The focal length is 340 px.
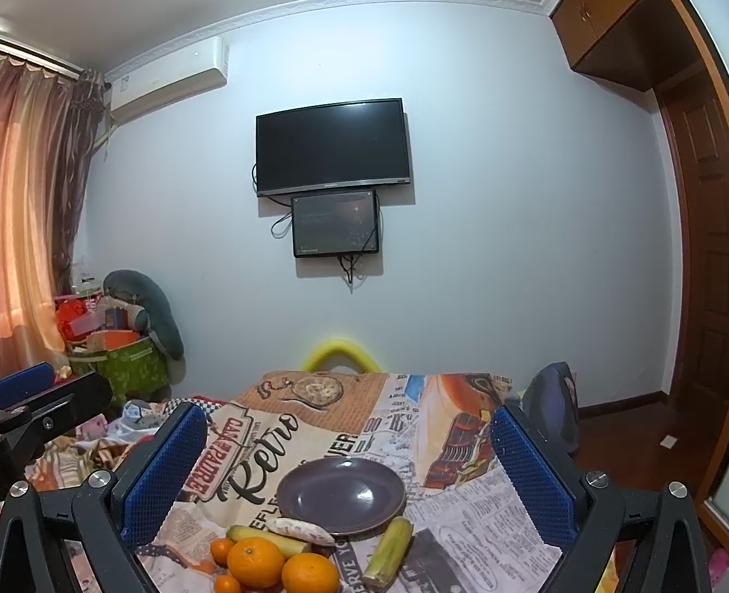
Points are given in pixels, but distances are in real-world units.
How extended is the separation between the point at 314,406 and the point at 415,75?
1.627m

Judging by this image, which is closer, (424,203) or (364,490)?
(364,490)

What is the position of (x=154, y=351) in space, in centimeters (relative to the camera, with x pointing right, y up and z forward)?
(-113.8, -28.6, 156.2)

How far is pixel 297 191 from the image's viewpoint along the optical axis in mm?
1503

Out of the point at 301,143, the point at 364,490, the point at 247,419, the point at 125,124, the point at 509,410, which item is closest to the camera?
the point at 509,410

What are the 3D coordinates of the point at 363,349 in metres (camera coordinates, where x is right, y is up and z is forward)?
(-0.003, -0.258, 1.626)

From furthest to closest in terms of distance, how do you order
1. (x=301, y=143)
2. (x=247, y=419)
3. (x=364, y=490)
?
1. (x=301, y=143)
2. (x=247, y=419)
3. (x=364, y=490)

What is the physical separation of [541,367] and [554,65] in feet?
5.719

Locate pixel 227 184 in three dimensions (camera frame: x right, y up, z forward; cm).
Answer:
(-70.5, 59.3, 159.0)

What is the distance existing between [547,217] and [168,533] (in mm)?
1830

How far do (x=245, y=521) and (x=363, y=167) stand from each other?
1.428m

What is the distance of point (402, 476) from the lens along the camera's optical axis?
506mm

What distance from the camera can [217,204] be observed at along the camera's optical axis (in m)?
1.604

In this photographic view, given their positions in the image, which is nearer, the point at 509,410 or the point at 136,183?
the point at 509,410

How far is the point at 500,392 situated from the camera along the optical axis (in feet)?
2.811

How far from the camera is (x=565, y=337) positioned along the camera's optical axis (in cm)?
155.4

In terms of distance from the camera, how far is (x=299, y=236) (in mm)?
1515

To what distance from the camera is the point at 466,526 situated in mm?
374

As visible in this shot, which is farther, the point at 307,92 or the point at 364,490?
the point at 307,92

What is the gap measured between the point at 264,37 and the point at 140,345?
1.867 metres

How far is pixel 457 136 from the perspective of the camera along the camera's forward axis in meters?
1.493

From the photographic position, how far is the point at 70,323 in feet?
4.050

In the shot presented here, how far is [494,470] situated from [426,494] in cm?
13.1
